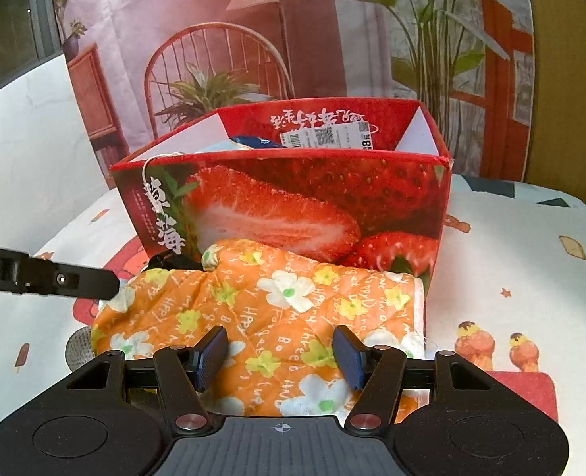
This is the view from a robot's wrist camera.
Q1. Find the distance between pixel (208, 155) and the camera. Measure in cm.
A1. Estimated at 21.7cm.

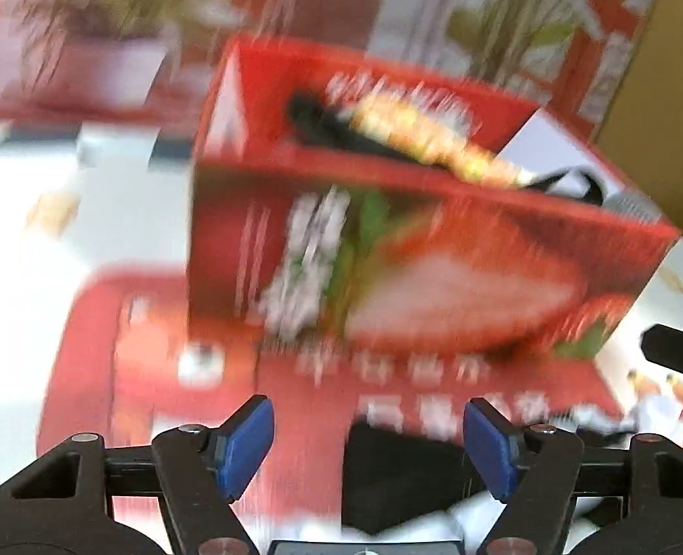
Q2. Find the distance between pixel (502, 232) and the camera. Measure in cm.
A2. Estimated at 25.3cm.

